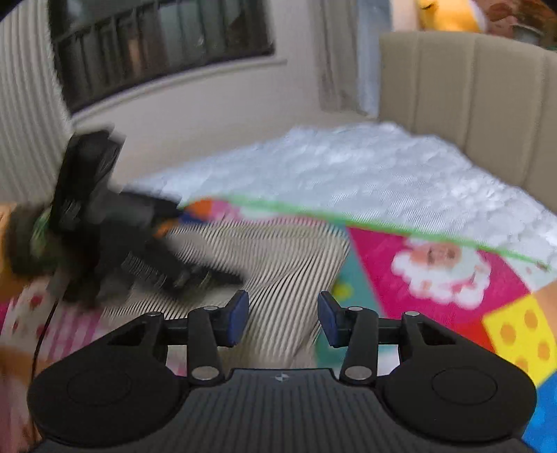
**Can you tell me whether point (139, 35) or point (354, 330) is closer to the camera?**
point (354, 330)

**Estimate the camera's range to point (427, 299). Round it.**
22 cm

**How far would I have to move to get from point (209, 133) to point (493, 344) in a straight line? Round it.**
149 cm

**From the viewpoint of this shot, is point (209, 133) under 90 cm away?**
nope

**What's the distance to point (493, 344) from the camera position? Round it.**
17 cm

